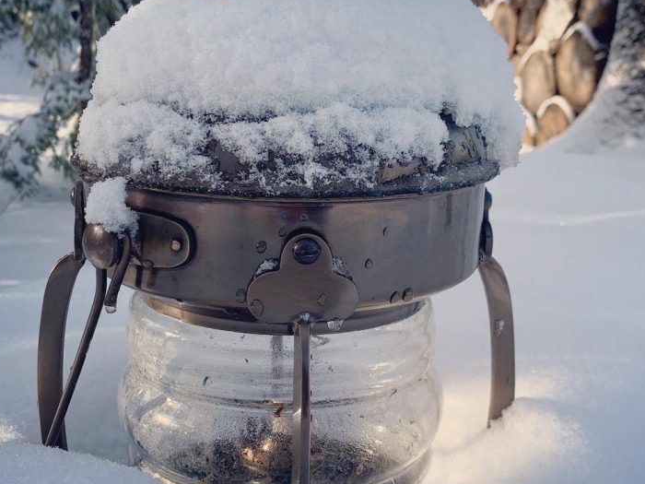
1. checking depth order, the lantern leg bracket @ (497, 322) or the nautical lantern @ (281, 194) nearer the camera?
the nautical lantern
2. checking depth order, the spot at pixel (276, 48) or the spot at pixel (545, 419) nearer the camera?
the spot at pixel (276, 48)
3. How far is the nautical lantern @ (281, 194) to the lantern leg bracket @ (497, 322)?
around 16.4 cm
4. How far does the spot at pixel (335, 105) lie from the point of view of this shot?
around 49.3 cm
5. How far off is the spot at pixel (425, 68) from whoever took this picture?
around 51.1 cm
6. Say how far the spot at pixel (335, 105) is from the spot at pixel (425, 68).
around 4.6 cm
